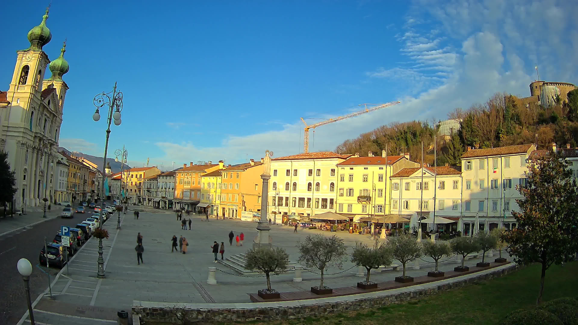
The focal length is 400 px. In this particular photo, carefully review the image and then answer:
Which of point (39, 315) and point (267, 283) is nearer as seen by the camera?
point (39, 315)

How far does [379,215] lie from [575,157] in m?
24.7

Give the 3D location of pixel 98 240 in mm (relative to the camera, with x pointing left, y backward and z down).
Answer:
(15133, -31891, 6177)

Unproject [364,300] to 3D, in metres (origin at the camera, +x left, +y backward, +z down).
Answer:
(-2.89, -15.48, 5.31)

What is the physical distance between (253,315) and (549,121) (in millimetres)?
79821

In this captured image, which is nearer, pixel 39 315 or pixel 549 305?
pixel 549 305

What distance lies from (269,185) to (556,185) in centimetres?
5847

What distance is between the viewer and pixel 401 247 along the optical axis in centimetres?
1972

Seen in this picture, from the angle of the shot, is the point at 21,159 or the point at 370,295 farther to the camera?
the point at 21,159

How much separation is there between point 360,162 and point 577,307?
54.8m

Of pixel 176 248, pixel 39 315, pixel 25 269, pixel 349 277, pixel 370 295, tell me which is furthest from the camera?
pixel 176 248

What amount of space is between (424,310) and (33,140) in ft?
225

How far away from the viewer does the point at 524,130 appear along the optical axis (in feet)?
235

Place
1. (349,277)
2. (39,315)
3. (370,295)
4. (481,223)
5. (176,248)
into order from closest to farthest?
(39,315) < (370,295) < (349,277) < (176,248) < (481,223)

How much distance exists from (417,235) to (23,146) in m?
58.0

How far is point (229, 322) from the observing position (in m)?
13.2

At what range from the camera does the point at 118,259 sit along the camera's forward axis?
78.9 ft

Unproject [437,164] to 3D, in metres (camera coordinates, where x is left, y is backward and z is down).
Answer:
(-27.84, -75.25, 0.30)

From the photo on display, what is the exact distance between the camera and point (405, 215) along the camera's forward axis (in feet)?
184

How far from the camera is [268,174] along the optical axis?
26.7 metres

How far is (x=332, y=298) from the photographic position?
15547mm

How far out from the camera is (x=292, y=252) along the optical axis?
1202 inches

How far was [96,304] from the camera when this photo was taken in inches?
558
